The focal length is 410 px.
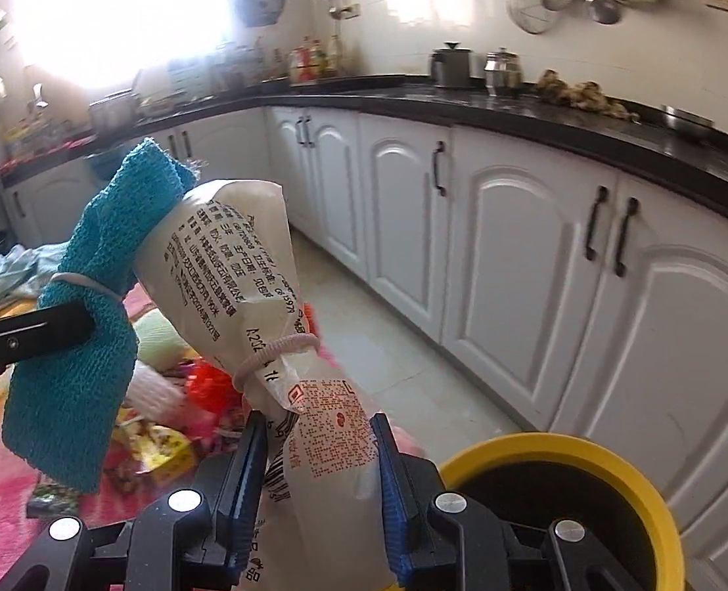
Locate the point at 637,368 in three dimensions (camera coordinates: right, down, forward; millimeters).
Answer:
(465, 110, 556)

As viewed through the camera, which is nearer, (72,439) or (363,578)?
(363,578)

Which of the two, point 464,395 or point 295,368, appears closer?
point 295,368

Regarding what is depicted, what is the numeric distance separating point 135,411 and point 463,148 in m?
0.753

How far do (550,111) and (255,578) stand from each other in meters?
0.860

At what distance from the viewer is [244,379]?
11.3cm

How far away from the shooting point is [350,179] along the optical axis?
126.3cm

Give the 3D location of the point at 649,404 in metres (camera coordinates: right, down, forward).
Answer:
(0.493, 0.170, 0.540)

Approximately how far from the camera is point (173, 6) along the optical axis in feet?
5.350

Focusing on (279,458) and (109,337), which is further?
(109,337)

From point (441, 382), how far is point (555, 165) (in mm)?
702

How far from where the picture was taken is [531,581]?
0.059 meters

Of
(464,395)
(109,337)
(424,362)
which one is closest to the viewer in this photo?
(109,337)

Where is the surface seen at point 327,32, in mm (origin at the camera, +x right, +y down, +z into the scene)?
(-163, -1535, 1975)

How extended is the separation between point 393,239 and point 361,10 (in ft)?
4.577

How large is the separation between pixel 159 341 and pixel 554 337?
687 millimetres

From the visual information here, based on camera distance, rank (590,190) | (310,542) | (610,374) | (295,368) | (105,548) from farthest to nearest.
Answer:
(610,374) > (590,190) > (295,368) > (310,542) > (105,548)

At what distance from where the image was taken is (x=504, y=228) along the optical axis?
76.4 centimetres

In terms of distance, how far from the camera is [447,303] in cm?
102.5

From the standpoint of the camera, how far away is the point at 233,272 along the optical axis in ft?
0.412

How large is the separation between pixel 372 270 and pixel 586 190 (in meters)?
0.848

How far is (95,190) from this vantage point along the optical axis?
143.1cm

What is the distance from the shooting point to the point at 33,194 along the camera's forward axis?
4.181ft
